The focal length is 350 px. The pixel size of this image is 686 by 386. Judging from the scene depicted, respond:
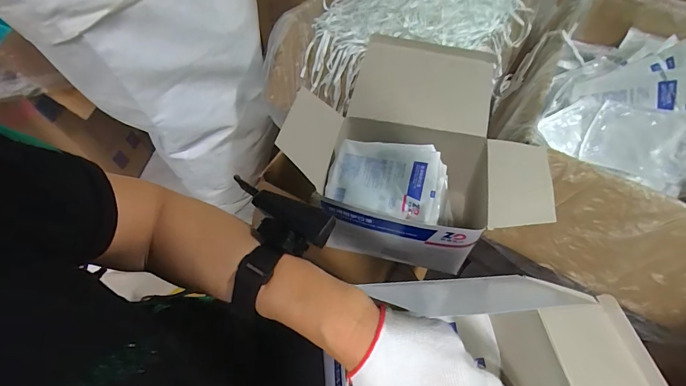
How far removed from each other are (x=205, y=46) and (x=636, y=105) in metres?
0.892

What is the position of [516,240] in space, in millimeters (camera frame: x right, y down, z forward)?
(329, 91, 663)

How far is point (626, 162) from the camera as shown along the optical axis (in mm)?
637

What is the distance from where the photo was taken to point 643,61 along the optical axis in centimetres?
67.6

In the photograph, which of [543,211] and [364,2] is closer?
[543,211]

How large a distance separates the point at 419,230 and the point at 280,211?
310mm

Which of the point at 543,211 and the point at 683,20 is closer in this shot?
the point at 543,211

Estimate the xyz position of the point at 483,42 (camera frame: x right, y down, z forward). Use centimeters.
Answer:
(30.9, -33.2, 76.8)

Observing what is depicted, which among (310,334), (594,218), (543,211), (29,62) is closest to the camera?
(310,334)

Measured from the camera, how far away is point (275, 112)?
95.4 cm

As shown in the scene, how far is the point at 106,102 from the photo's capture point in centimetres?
81.8

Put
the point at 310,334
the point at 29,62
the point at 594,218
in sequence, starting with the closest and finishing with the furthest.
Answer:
the point at 310,334, the point at 594,218, the point at 29,62

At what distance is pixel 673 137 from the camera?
1.984 feet

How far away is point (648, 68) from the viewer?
0.658 m

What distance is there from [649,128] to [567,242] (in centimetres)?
25.4

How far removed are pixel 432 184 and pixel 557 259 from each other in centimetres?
29.9

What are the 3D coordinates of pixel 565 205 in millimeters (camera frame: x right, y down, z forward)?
(387, 21, 607)

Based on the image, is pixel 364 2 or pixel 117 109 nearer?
pixel 364 2

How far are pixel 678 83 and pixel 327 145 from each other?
62.3 centimetres

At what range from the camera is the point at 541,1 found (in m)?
0.907

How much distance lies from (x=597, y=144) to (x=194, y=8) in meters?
0.856

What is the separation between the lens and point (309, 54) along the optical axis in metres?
0.770

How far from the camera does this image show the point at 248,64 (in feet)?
2.923
